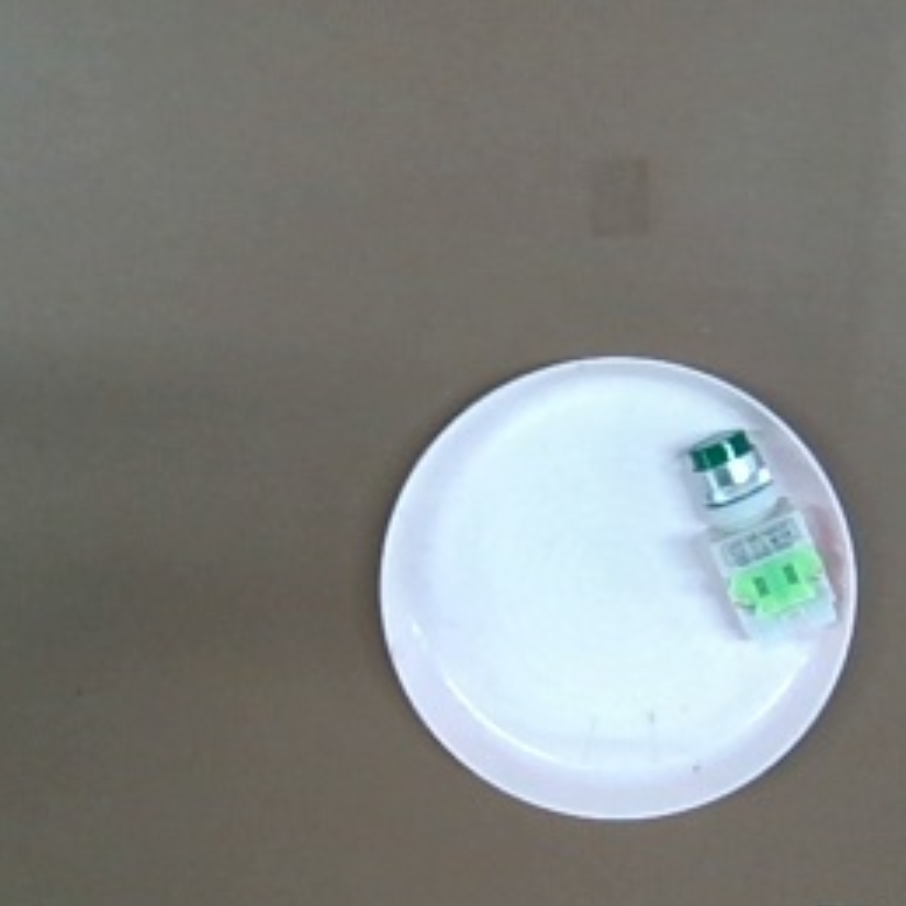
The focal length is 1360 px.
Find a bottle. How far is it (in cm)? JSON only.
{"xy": [771, 571], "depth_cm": 50.9}
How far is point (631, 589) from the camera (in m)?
0.538
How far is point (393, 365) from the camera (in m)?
0.534
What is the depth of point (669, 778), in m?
0.545
